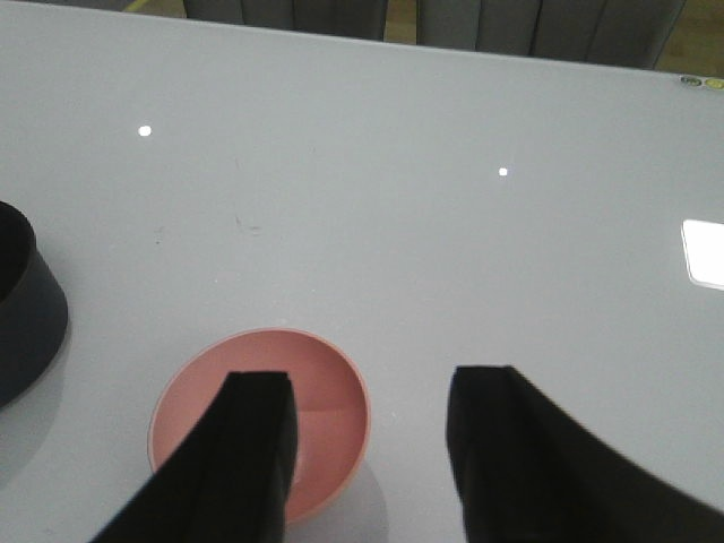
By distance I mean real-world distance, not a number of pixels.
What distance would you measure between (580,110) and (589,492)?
2.206ft

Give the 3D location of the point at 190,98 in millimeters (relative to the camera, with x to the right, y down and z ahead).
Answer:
(-209, -198, 697)

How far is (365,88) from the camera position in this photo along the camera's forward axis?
707 millimetres

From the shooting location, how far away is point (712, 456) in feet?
1.258

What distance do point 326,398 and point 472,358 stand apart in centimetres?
12.4

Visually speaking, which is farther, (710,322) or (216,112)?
(216,112)

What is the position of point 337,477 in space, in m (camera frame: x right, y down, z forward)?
(-0.012, 0.128, 0.327)

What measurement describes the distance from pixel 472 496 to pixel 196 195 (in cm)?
52.4

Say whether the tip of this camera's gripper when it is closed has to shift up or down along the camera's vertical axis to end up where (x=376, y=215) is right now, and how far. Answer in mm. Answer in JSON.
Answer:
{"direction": "up", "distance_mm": 74}

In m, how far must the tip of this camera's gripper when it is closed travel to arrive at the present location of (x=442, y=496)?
0.282

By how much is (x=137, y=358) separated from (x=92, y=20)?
63.3 cm

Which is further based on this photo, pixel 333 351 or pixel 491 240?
pixel 491 240

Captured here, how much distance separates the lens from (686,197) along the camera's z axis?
0.563m

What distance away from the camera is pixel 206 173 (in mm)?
598

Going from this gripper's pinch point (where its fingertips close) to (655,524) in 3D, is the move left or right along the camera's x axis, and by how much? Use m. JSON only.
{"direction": "right", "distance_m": 0.032}

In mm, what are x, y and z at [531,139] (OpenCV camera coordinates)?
(195, -134, 632)

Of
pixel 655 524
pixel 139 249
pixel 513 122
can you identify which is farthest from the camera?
pixel 513 122

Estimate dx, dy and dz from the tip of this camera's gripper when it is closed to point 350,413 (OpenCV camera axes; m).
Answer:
(-0.009, 0.069, 0.246)

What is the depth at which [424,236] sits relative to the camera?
1.738 feet

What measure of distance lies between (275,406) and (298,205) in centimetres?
47.1

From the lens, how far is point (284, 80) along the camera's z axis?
2.370ft

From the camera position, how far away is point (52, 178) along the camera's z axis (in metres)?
0.595

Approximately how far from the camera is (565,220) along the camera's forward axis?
1.782ft

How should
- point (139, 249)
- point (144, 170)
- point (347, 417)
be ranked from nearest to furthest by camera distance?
point (347, 417) → point (139, 249) → point (144, 170)

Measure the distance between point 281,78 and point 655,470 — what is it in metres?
0.594

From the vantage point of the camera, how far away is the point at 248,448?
9.0 centimetres

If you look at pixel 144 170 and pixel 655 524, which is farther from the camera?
pixel 144 170
